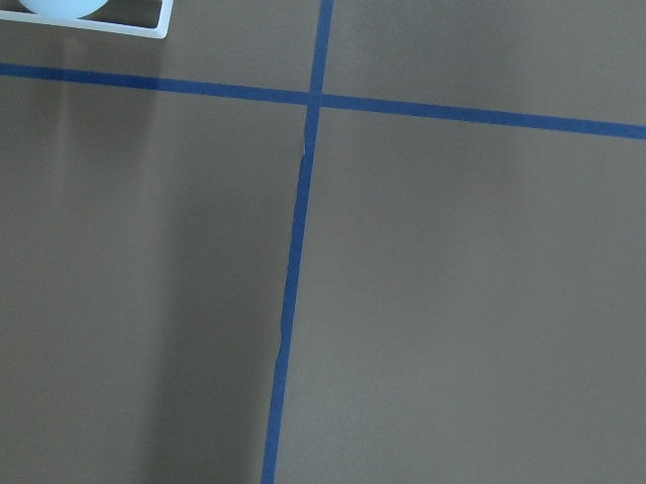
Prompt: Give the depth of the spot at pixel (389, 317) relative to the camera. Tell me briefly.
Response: Its depth is about 35.9 centimetres.

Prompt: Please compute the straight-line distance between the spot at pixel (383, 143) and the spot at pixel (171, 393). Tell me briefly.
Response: Close to 25.7 centimetres.

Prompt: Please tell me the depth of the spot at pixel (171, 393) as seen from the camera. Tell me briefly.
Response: Maybe 36.9 centimetres.

